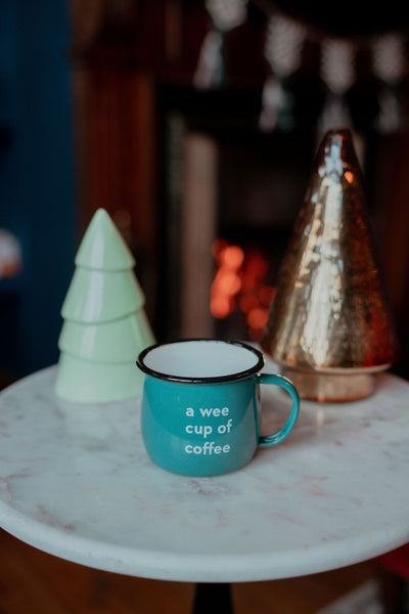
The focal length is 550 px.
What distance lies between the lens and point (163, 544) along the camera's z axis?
0.39 metres

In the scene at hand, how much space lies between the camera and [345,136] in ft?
2.03

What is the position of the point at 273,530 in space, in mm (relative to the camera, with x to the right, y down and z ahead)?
(52, 167, 412)

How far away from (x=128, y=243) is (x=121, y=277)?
3.83ft

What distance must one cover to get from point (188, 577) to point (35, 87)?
1812 mm

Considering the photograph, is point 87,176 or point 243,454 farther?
point 87,176

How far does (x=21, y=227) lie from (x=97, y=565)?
1.86 m

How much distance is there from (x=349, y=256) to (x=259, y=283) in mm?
1759

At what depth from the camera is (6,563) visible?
1.28 metres

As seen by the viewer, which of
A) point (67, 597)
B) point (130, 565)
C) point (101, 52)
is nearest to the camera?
point (130, 565)

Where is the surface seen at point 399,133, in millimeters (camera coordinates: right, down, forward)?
(899, -800, 2535)

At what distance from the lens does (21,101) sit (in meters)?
1.93

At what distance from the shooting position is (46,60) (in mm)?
1764

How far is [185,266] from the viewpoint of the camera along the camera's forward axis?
200 cm

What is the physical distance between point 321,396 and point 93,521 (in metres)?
0.32

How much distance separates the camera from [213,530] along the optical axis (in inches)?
16.1

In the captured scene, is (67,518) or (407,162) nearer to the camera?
(67,518)

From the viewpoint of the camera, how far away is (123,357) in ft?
2.13

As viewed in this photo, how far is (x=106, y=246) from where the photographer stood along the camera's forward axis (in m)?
0.66

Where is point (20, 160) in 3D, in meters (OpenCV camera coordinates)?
(-0.67, -0.54, 2.01)

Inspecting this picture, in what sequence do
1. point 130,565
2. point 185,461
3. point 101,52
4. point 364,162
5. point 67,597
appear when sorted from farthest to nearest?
point 364,162, point 101,52, point 67,597, point 185,461, point 130,565

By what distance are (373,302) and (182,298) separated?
4.67 ft

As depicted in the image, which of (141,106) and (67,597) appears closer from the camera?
(67,597)
